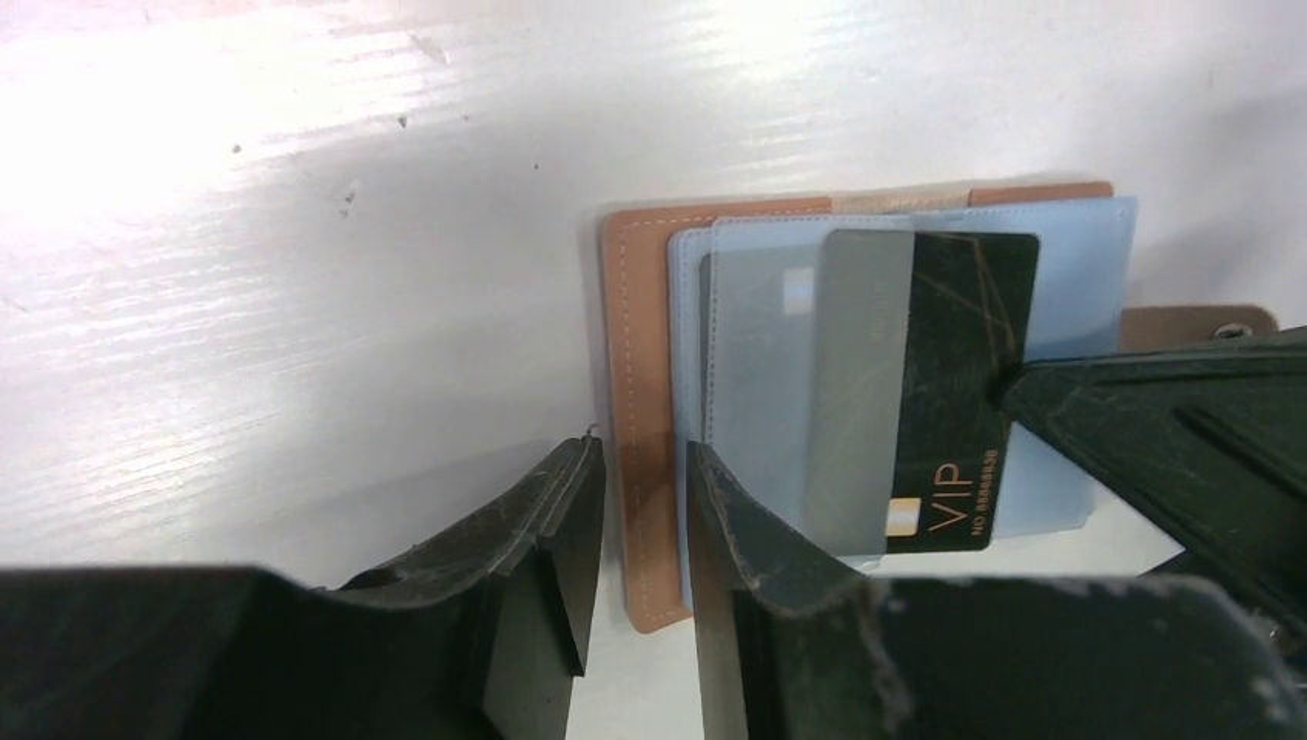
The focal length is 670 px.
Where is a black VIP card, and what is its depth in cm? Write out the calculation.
Position in the image: (962, 355)
Endpoints: (912, 550), (929, 233)
Size in the image = sqrt((929 - 912)^2 + (550 - 233)^2) = 317 px
Actual size ≈ 8.3 cm
Distance from the camera = focal length * actual size / size in the image = 670 * 8.3 / 317 = 17.5 cm
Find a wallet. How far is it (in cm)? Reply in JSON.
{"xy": [640, 387], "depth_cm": 15.2}
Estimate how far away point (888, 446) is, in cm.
16.8
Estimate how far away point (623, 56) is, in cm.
13.6
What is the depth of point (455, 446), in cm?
14.2
